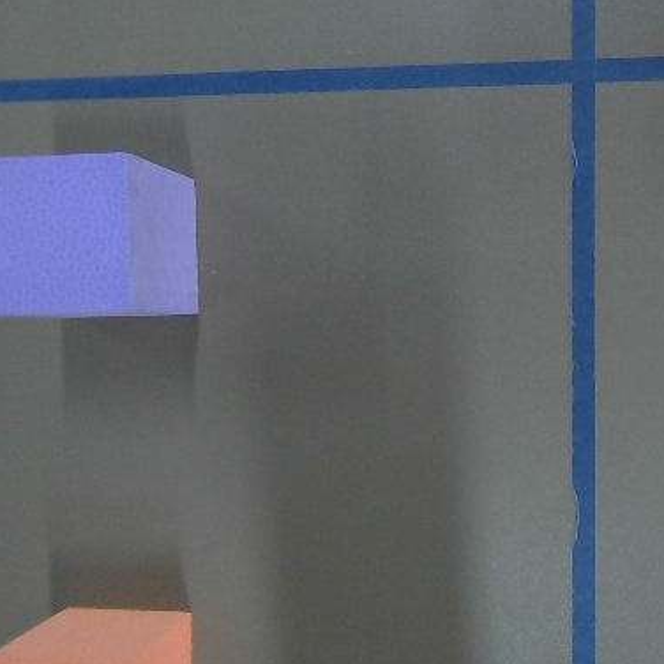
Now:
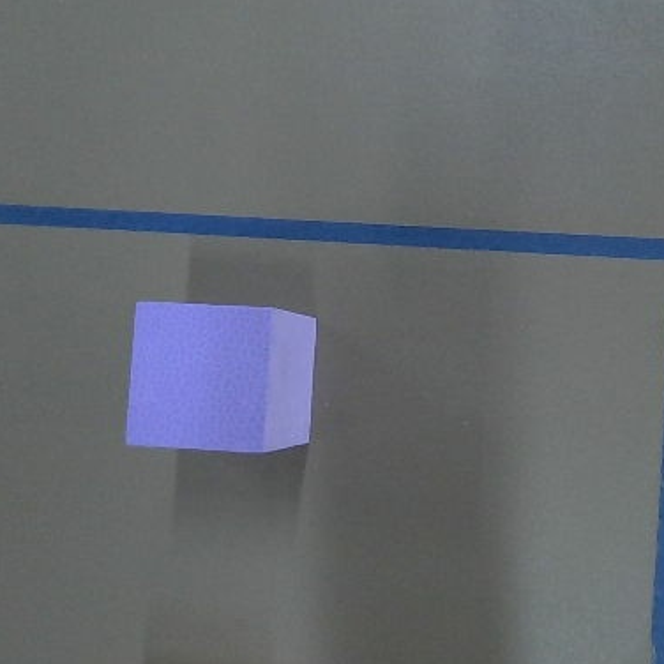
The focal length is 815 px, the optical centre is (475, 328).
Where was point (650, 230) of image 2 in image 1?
[543, 51]
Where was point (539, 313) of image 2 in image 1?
[431, 153]
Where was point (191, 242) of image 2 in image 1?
[54, 109]
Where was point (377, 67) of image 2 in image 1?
out of view
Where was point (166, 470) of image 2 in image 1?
[52, 353]
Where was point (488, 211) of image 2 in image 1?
[368, 46]
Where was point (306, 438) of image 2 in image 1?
[194, 308]
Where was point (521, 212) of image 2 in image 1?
[404, 45]
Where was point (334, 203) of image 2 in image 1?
[202, 53]
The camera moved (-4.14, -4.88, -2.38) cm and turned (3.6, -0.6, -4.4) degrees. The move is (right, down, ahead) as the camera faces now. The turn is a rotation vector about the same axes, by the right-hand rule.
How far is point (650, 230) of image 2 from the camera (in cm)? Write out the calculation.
Match in image 1: (543, 51)
Lens distortion: small
With the camera's turn undone = (543, 51) rotated by (-3.6, 0.6, 4.4) degrees = (569, 113)
Parallax in y = 113 - 230 = -117 px
Pixels from centre = 113 - 328 = -215 px
Depth = (focal length * move down - pixels from centre * move ahead) / parallax = (815 * (-4.88) - (-215) * (-2.38)) / (-117) = (-3977.2 - 511.7) / (-117) = -4488.9 / (-117) = 38.4 cm
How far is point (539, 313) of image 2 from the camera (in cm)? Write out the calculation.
Match in image 1: (431, 153)
Lens distortion: small
With the camera's turn undone = (431, 153) rotated by (-3.6, 0.6, 4.4) degrees = (451, 203)
Parallax in y = 203 - 313 = -110 px
Pixels from centre = 203 - 328 = -125 px
Depth = (focal length * move down - pixels from centre * move ahead) / parallax = (815 * (-4.88) - (-125) * (-2.38)) / (-110) = (-3977.2 - 297.5) / (-110) = -4274.7 / (-110) = 38.9 cm
